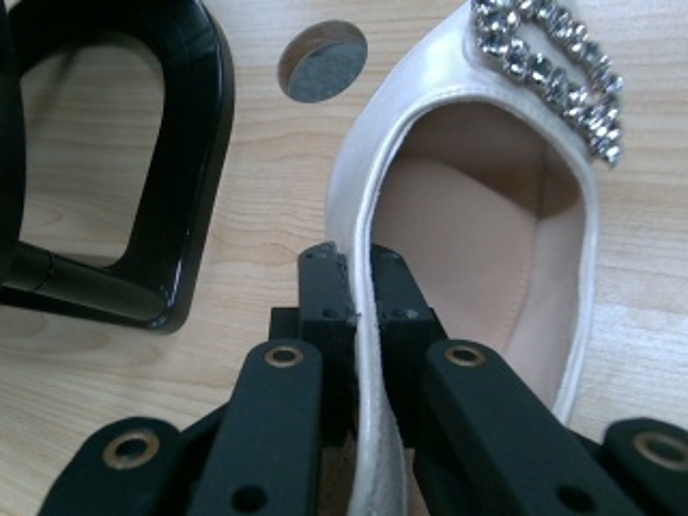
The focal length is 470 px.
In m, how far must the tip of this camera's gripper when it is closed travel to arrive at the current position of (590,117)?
0.074

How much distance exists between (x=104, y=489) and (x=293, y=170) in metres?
0.194

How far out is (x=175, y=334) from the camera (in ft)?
0.735

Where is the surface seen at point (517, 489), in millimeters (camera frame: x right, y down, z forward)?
(18, 24, 49)

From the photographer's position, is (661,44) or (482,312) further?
(661,44)

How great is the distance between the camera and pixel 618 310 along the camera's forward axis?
0.558 ft

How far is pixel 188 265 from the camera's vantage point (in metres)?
0.223

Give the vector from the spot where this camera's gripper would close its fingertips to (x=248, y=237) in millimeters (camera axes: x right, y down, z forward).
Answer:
(-47, -16, 114)

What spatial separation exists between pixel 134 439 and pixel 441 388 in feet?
0.138

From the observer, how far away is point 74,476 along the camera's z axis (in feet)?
0.164

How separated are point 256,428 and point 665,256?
168mm

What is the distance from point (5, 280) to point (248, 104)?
0.498 feet

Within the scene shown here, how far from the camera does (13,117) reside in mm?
132

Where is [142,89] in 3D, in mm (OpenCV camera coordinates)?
(-125, -105, 281)

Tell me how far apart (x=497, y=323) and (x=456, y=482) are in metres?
0.110

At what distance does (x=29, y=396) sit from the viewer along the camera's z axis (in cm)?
24.2

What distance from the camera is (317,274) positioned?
0.318ft

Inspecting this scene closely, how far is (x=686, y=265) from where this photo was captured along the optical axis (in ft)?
0.550

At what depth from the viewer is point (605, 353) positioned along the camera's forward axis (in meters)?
0.167

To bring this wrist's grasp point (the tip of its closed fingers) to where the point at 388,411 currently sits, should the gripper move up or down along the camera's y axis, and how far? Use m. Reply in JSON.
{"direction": "down", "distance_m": 0.020}

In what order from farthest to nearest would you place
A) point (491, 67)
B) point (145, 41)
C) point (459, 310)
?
1. point (145, 41)
2. point (459, 310)
3. point (491, 67)

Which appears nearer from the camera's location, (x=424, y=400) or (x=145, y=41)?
(x=424, y=400)

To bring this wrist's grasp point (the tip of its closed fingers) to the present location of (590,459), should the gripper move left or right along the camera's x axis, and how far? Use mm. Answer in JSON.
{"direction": "right", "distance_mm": 27}

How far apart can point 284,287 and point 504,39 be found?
0.138 meters

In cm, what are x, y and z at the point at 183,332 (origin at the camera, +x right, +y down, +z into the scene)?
(-7.8, 3.6, 22.3)

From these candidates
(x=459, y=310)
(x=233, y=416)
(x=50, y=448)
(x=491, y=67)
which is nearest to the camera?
(x=233, y=416)

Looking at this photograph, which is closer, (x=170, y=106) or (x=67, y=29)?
(x=170, y=106)
